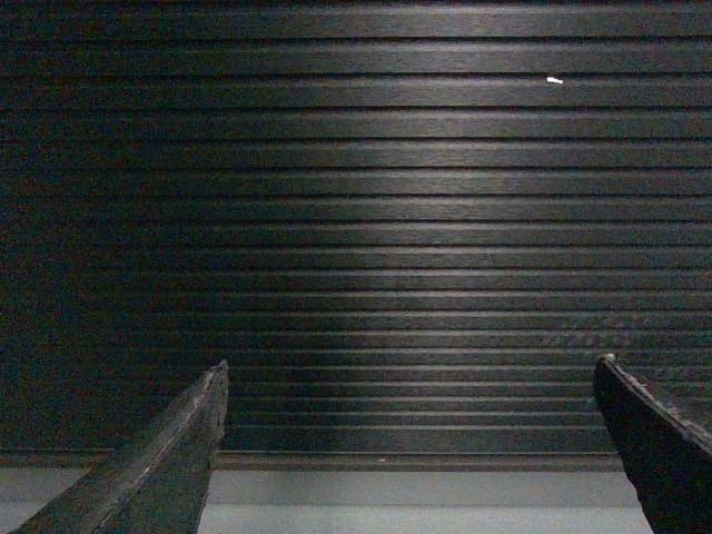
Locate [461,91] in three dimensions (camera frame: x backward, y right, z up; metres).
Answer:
(-0.320, 0.068, 0.132)

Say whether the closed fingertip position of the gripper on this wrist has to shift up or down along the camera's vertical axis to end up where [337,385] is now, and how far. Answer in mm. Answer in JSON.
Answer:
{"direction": "down", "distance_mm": 91}

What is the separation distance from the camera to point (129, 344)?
16.57 inches

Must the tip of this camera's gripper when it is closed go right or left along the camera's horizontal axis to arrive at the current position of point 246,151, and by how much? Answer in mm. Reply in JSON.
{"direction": "left", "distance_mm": 101}

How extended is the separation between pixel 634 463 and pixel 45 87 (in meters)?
0.402

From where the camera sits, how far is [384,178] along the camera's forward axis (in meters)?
0.348

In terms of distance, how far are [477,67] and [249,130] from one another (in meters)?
0.171

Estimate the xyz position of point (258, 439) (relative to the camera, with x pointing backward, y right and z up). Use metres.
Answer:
(-0.495, -0.120, -0.184)

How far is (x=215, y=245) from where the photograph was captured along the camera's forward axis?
1.228 ft

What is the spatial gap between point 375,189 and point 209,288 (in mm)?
172

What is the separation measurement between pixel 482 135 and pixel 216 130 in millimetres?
199

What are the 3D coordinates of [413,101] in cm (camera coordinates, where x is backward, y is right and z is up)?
(-32.3, 3.4, 12.6)

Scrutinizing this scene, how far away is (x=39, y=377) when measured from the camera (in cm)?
43.9

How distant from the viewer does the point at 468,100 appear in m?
0.323

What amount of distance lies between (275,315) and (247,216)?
99mm

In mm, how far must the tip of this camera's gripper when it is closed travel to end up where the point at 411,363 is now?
351

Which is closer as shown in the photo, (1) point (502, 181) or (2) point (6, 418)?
(1) point (502, 181)

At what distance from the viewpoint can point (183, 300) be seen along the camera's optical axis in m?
0.401

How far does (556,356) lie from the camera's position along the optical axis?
43.6 centimetres

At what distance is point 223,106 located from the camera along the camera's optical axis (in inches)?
12.73

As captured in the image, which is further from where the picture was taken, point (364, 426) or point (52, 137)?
point (364, 426)

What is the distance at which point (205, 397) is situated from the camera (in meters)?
0.087

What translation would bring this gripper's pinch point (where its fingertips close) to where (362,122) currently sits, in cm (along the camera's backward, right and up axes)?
(-22.9, -1.2, 13.6)

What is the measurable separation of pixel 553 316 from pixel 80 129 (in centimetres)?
42.0

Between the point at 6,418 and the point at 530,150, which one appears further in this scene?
the point at 6,418
